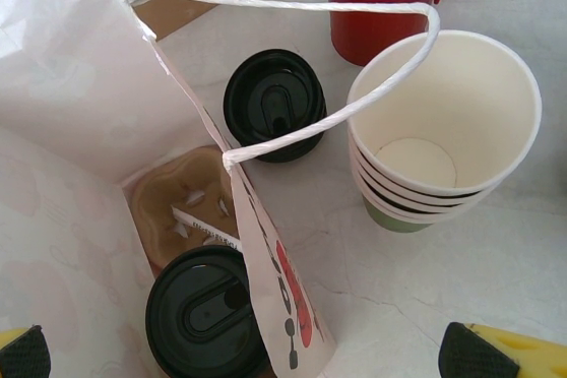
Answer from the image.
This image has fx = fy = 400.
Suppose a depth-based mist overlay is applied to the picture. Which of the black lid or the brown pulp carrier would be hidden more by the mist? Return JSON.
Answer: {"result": "the brown pulp carrier"}
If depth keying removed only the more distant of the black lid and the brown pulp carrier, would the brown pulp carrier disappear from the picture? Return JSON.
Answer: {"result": "yes"}
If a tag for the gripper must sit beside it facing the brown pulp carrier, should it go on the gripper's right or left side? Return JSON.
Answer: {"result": "left"}
